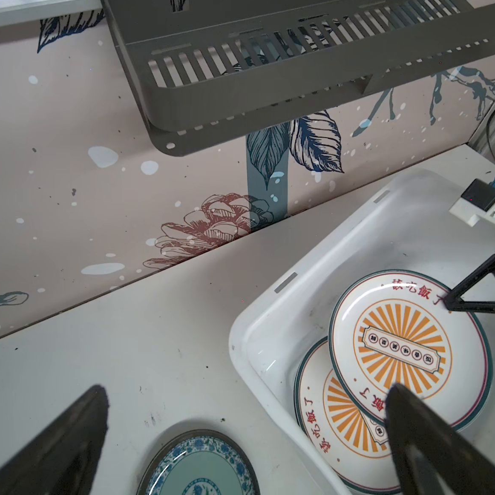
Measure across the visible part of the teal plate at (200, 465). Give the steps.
True size ≈ 12.4 cm
Opposite edges: (151, 462), (248, 462)
Apparent size = 248 - 151 = 97 px
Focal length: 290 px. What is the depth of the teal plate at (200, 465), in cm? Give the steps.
Depth = focal length × true size / apparent size = 290 × 12.4 / 97 = 37.1 cm
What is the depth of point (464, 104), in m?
0.643
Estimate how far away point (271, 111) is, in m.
0.248
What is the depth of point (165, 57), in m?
0.261
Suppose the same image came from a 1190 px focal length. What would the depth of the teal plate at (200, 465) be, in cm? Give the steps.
Depth = focal length × true size / apparent size = 1190 × 12.4 / 97 = 152.1 cm
